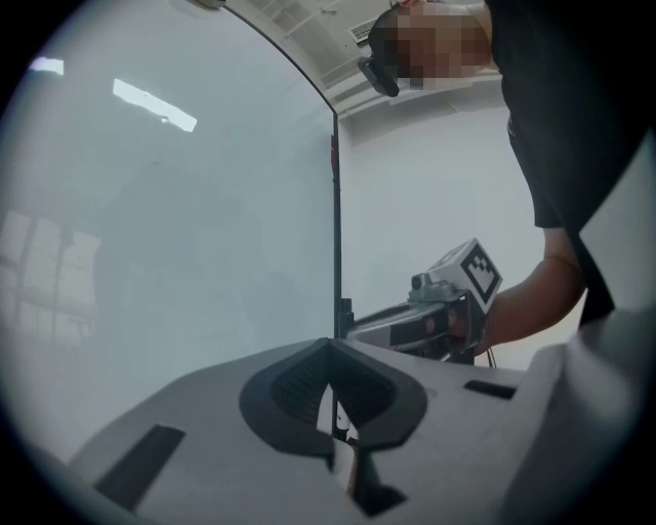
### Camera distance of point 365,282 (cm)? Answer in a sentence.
Point 365,282 lies at roughly 103.4 cm from the camera.

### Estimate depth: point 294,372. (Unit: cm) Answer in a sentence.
Point 294,372 is at a depth of 6.7 cm.

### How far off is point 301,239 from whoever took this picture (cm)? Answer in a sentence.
Measured from the camera, point 301,239 is 71.8 cm away.

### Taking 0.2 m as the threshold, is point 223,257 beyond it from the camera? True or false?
true

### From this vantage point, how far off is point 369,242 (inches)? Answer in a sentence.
The camera is separated from point 369,242 by 42.9 in.

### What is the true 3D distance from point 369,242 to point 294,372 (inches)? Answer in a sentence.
The real-world distance between point 369,242 and point 294,372 is approximately 42.8 in.

